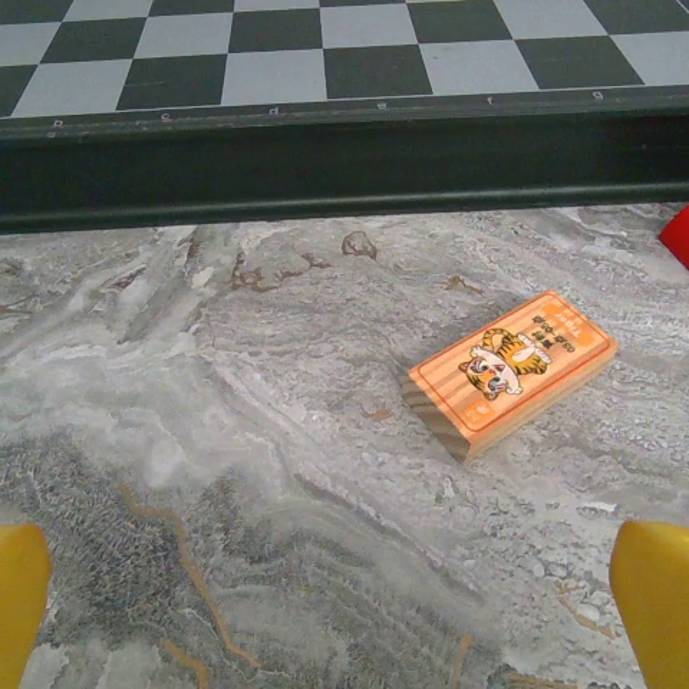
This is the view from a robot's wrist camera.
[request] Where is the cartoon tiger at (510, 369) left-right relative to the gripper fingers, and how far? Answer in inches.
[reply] right by 2.1 inches
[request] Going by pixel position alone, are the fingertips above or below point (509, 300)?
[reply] below
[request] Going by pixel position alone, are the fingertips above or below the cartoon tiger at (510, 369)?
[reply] below
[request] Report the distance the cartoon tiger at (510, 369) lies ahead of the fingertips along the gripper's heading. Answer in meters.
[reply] 0.079 meters
